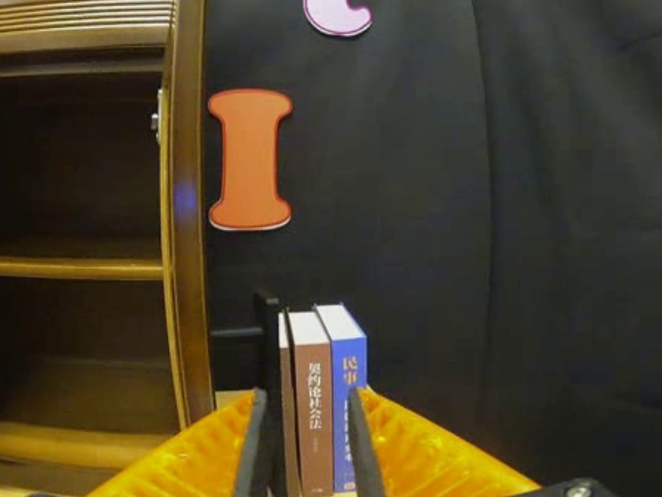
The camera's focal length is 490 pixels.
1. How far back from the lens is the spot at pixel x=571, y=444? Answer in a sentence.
The depth of the spot at pixel x=571, y=444 is 82 centimeters.
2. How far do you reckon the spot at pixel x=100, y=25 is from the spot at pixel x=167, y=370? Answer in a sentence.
As the crow flies, the spot at pixel x=100, y=25 to the spot at pixel x=167, y=370 is 66 centimeters.
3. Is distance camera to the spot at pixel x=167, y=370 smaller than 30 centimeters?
No.
